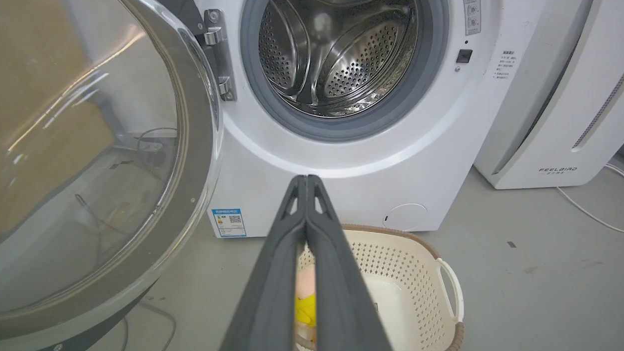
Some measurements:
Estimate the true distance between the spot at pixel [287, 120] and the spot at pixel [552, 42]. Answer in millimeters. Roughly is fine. 719 mm.
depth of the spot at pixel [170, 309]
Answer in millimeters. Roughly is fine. 543 mm.
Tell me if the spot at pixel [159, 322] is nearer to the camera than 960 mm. Yes.
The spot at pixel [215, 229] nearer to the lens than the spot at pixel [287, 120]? No.
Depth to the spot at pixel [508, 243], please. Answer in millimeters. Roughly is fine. 681 mm.
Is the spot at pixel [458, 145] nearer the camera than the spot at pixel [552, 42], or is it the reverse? The spot at pixel [458, 145].
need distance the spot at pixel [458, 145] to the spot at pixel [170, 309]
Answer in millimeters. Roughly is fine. 719 mm.
